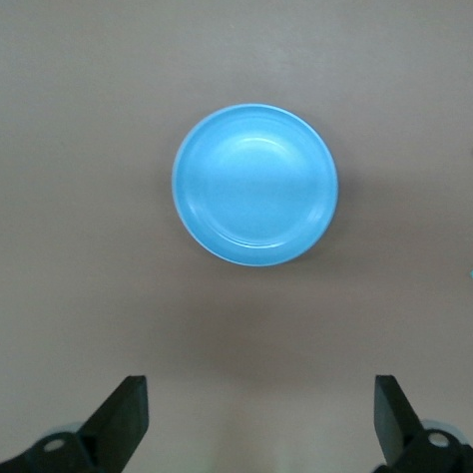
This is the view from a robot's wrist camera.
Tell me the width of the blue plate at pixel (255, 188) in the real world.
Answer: 0.200 m
